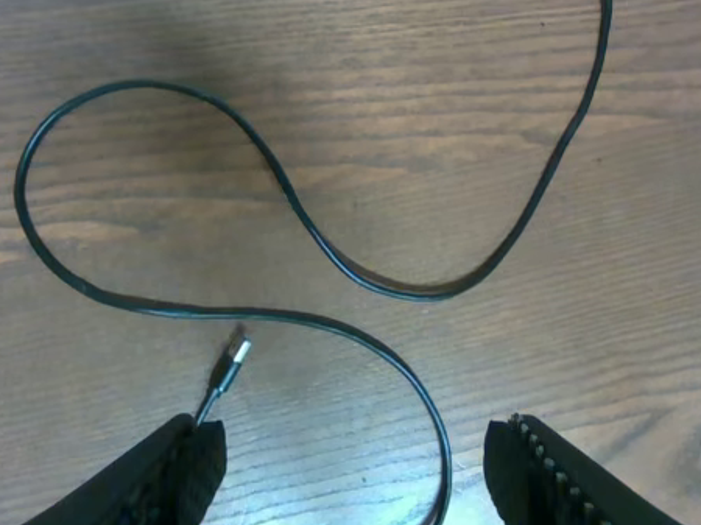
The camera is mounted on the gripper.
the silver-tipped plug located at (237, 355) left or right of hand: left
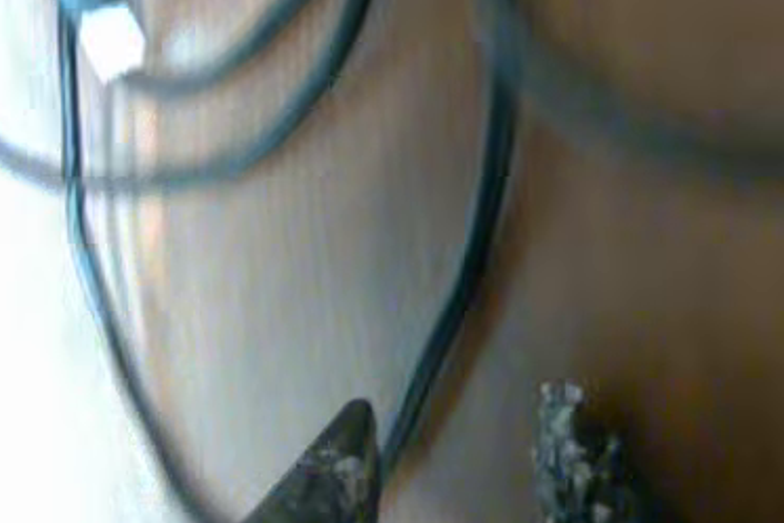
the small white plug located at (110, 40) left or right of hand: left
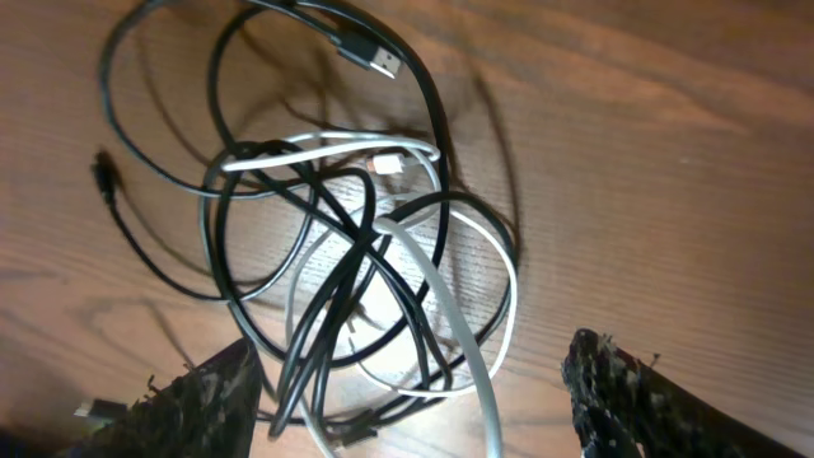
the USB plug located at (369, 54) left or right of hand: left
